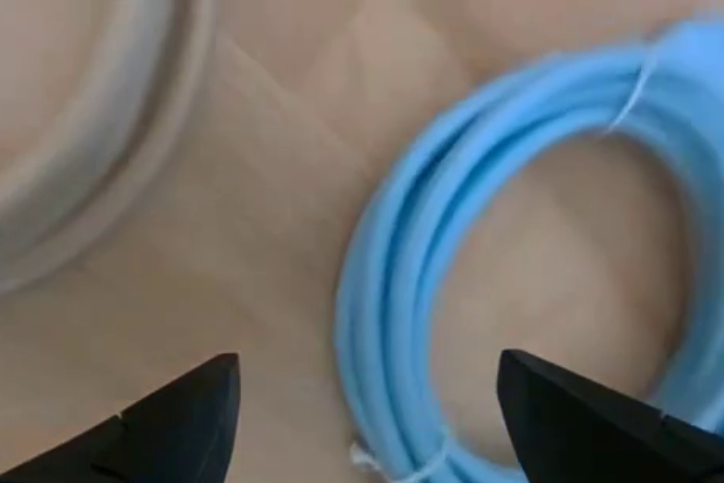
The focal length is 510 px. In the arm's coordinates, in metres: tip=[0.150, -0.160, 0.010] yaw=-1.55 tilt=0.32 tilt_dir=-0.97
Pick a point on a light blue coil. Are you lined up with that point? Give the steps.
Light blue coil: pixel (702, 118)
Where the gripper would land: (346, 350)
Error right in the image ~ 0.099 m
Error up in the image ~ 0.058 m
Image right, in the arm's axes = (cos(yaw), sin(yaw)) = (cos(-1.55), sin(-1.55)) = (0.021, -1.000)
Image up, in the arm's axes = (-sin(yaw), cos(yaw)) = (1.000, 0.021)
Move = error right * image right + error up * image up = 0.099 * (0.021, -1.000) + 0.058 * (1.000, 0.021) = (0.060, -0.098) m
Target = tip + move = (0.150, -0.160) + (0.060, -0.098) = (0.210, -0.258) m
Length of the move = sqrt(0.060**2 + (-0.098)**2) = 0.115 m
Lined up (within 0.02 m)? 0.115 >= 0.02, so no
